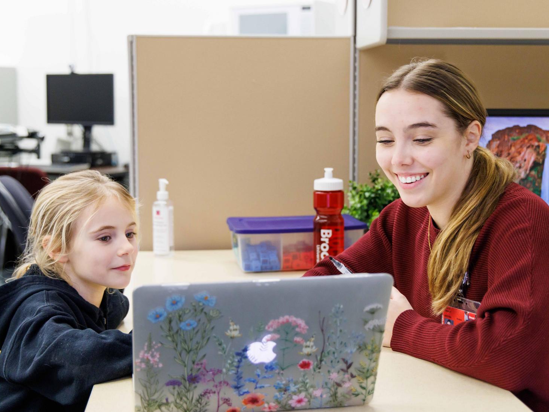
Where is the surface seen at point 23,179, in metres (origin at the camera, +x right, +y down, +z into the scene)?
(-1.36, -0.15, 3.35)

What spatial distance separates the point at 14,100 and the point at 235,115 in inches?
146

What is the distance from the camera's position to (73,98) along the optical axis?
4.29m

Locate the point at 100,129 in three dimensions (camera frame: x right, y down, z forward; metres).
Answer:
(-1.35, -0.59, 4.79)

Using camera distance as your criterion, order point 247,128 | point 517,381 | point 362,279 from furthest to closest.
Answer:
point 247,128
point 517,381
point 362,279

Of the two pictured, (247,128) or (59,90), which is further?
(59,90)

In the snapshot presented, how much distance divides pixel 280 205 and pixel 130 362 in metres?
0.97

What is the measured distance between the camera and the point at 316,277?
68 cm

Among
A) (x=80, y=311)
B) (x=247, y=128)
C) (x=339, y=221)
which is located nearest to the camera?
(x=80, y=311)

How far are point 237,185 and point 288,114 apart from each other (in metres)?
0.25

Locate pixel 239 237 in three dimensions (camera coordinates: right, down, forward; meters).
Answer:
(-0.09, 0.08, 1.51)

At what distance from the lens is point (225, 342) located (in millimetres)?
683

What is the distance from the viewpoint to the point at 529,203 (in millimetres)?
949

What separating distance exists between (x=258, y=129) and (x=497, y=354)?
107 cm

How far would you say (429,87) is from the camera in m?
1.01

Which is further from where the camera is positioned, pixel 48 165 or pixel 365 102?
pixel 48 165

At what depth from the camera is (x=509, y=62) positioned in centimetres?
174

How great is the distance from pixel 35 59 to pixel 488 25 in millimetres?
4226

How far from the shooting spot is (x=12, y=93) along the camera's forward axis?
481 cm

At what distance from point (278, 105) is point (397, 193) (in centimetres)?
43

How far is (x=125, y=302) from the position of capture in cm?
120

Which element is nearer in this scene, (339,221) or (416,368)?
(416,368)

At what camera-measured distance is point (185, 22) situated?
15.4 feet
